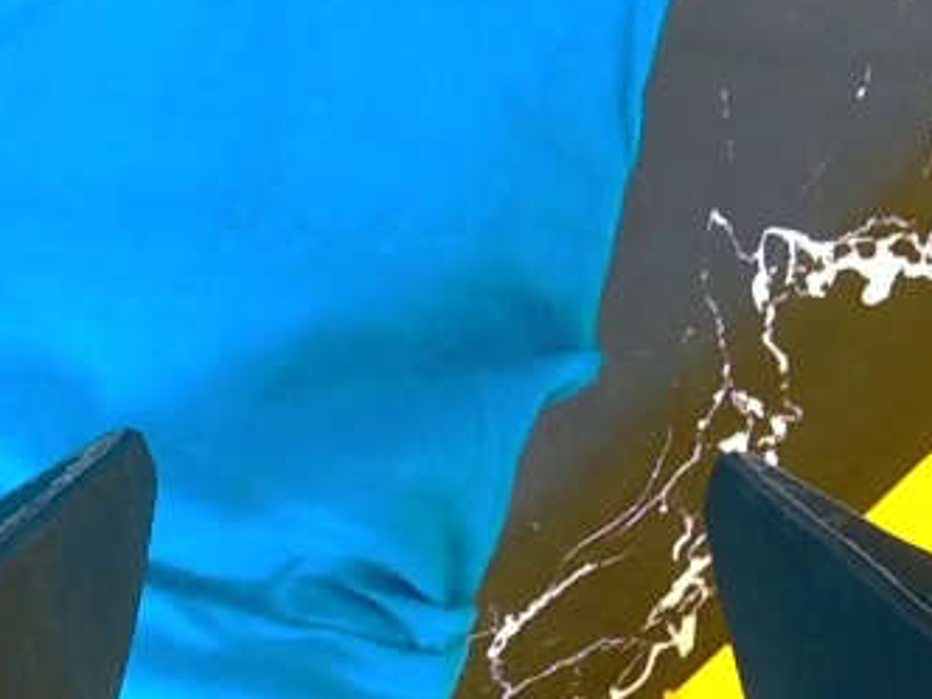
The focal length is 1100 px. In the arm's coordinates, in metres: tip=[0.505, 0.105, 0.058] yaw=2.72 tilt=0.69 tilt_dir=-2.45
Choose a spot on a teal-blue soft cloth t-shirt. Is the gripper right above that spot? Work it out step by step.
Teal-blue soft cloth t-shirt: at (57, 46)
Spot straight below the gripper: (339, 388)
Offset right in the image ≈ -0.041 m
Offset up in the image ≈ 0.057 m
Image right, in the arm's axes = (cos(yaw), sin(yaw)) = (cos(2.72), sin(2.72)) = (-0.912, 0.409)
Image up, in the arm's axes = (-sin(yaw), cos(yaw)) = (-0.409, -0.912)
Move = offset right * image right + offset up * image up = -0.041 * (-0.912, 0.409) + 0.057 * (-0.409, -0.912) = (0.014, -0.069) m
Goal = tip + move = (0.505, 0.105) + (0.014, -0.069) = (0.519, 0.036) m
Distance to move = sqrt(0.014^2 + (-0.069)^2) = 0.070 m
Lined up (within 0.02 m)? 0.070 >= 0.02, so no
